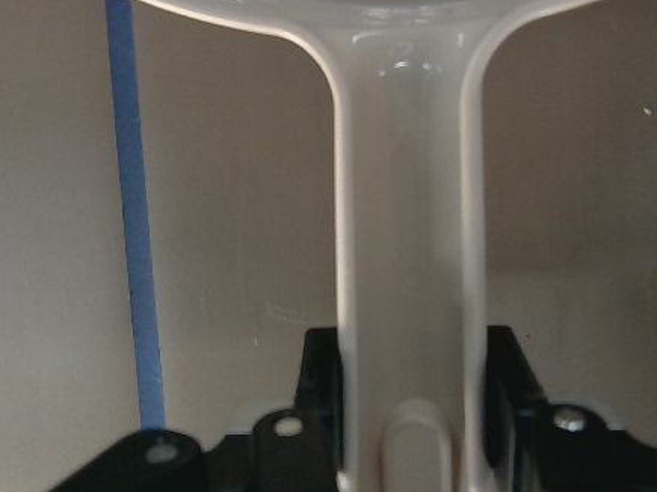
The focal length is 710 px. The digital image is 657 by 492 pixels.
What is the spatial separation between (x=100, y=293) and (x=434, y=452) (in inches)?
6.12

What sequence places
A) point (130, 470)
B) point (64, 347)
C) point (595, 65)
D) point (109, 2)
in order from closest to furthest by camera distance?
point (130, 470) → point (595, 65) → point (109, 2) → point (64, 347)

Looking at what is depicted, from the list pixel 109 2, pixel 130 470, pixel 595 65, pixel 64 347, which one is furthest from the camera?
pixel 64 347

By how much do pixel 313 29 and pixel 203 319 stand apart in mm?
135

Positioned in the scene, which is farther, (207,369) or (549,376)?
(207,369)

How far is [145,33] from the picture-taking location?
0.249 metres

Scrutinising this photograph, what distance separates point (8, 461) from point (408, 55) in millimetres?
227

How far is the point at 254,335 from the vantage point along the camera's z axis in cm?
25.6

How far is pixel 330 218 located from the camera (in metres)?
0.245

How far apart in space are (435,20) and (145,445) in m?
0.106

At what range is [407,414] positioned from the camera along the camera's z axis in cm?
15.5

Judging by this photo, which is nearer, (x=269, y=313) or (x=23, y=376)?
(x=269, y=313)

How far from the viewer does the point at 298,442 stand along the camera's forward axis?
0.346ft

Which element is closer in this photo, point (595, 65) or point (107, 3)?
point (595, 65)

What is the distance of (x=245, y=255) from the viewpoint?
0.253m

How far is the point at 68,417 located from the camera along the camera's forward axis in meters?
0.274

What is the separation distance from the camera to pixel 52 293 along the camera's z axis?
26.9 cm

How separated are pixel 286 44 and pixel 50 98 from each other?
3.55 inches

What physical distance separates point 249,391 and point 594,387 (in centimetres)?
11.9

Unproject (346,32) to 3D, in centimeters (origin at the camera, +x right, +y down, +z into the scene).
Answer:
(0.4, -4.8, 15.6)

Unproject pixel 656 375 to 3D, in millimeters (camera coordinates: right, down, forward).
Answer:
(108, 43, 230)

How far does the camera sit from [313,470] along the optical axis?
0.099 meters

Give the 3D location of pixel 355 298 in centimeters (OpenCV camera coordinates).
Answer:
(0.6, 1.1, 15.3)
